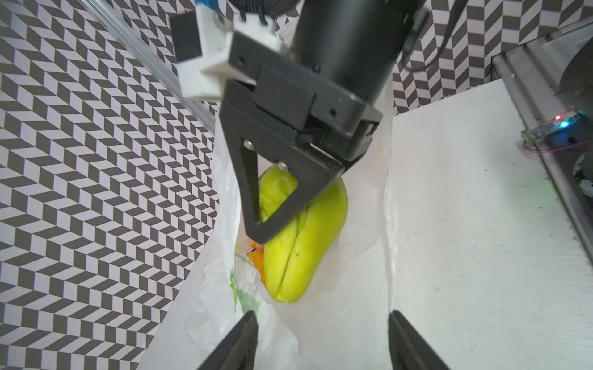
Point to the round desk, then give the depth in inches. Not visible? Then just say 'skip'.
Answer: skip
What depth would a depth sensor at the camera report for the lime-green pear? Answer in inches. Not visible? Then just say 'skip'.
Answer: 5.3
